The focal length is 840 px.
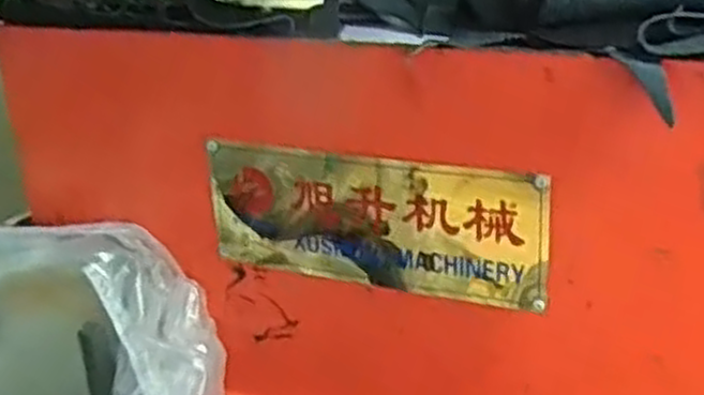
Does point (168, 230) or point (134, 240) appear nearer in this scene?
point (134, 240)

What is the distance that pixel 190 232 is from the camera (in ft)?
3.10

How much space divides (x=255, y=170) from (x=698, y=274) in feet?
1.09

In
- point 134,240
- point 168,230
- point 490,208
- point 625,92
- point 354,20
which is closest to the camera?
point 625,92

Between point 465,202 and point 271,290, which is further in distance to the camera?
point 271,290

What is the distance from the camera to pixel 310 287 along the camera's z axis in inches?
27.02

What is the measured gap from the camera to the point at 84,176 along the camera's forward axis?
2.798 feet

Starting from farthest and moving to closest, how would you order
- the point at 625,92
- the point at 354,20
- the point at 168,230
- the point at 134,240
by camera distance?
the point at 168,230
the point at 134,240
the point at 354,20
the point at 625,92

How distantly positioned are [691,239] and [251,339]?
1.249 feet

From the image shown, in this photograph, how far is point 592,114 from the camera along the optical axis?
52.5 centimetres

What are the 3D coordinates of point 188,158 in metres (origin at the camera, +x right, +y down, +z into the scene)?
(-0.175, -0.041, 0.922)

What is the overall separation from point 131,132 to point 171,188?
0.284 feet

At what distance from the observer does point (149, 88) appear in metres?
0.85

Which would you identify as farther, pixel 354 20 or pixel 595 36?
pixel 354 20

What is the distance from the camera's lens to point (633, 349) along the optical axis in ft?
1.89

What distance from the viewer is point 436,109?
1.924 ft

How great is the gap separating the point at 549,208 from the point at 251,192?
0.24 meters

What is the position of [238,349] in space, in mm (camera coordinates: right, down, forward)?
(-98, 133, 748)

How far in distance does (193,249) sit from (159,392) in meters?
0.33

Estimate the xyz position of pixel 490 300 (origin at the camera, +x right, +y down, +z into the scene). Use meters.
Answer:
(0.101, 0.075, 0.609)

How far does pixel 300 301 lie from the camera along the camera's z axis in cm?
69.5

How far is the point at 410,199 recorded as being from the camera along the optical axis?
1.989 feet

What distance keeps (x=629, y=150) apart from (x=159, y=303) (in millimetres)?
396
